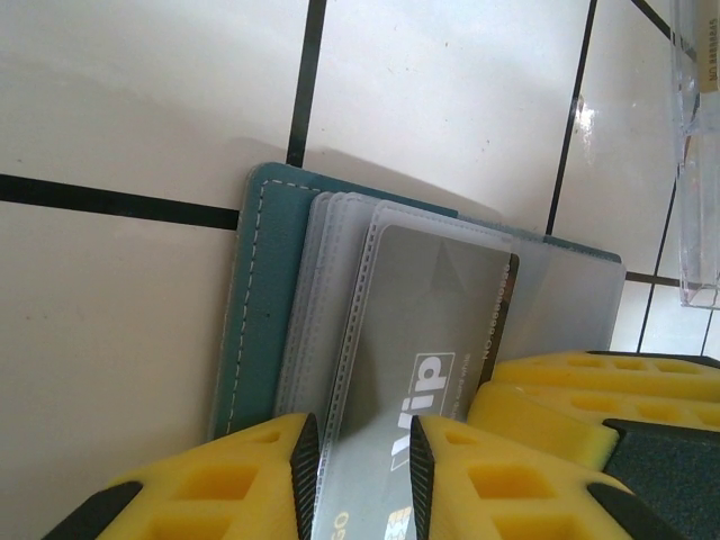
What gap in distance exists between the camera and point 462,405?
12.2 cm

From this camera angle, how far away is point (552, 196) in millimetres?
150

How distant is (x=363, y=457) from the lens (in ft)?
0.330

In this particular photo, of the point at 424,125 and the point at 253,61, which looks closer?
the point at 253,61

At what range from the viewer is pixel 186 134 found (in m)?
0.079

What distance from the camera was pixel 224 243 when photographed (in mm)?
87

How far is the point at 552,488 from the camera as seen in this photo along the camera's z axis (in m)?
0.062

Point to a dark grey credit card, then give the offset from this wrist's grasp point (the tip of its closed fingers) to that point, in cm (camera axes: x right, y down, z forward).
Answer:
(439, 326), offset (1.8, -2.1, 1.4)

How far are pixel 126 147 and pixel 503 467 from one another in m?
0.081

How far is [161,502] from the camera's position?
59 millimetres

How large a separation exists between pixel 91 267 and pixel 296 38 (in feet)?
0.189

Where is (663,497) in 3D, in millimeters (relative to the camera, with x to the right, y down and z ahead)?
(60, 44, 86)

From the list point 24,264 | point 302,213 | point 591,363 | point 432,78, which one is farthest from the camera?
point 591,363

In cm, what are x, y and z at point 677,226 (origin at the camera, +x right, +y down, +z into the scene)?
(15.9, -2.3, 21.9)

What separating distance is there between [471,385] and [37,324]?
10.0 cm

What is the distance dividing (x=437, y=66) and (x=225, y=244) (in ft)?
0.225

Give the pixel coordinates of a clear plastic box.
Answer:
(698, 147)

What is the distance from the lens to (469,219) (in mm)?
126

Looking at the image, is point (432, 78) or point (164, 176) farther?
point (432, 78)
